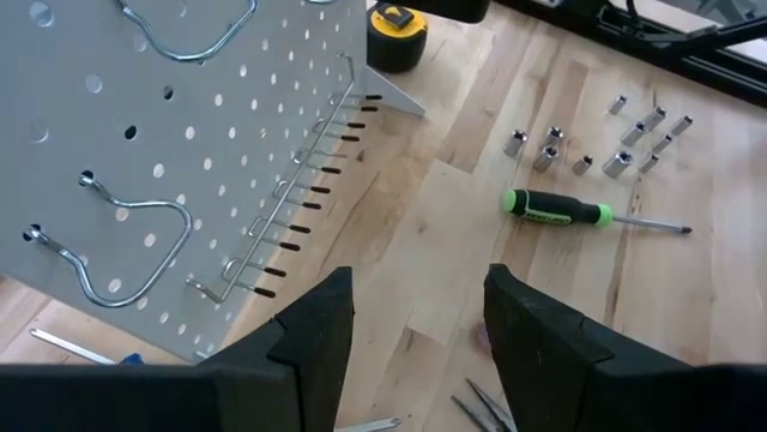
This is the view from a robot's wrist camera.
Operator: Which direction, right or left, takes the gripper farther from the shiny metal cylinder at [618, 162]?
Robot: left
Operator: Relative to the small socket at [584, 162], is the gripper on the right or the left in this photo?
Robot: left
